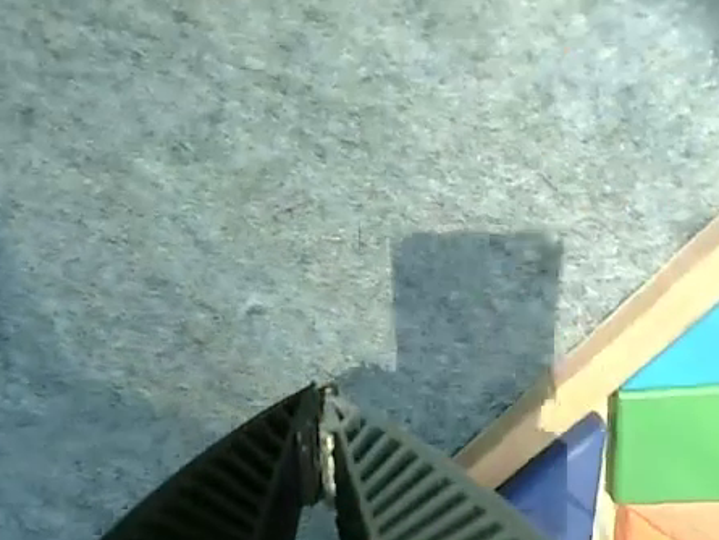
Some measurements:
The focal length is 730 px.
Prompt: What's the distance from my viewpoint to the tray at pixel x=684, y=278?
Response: 15.1 centimeters

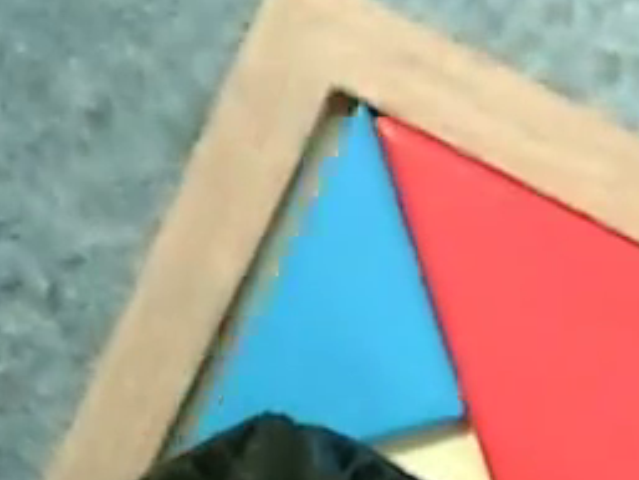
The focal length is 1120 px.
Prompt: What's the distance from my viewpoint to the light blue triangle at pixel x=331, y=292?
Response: 11.7 centimeters

